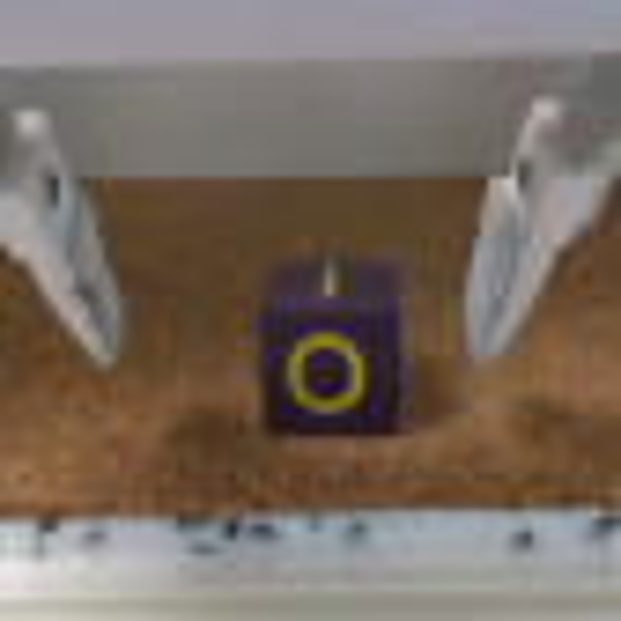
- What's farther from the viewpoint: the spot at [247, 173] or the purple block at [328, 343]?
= spot at [247, 173]
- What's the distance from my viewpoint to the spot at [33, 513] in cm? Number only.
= 17.3
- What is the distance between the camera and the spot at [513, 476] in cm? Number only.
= 18.5
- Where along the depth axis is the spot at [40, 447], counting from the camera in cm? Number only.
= 19.4
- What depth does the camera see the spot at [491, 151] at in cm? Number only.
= 44.2
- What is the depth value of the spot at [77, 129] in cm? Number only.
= 40.4
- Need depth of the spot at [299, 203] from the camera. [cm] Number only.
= 38.5
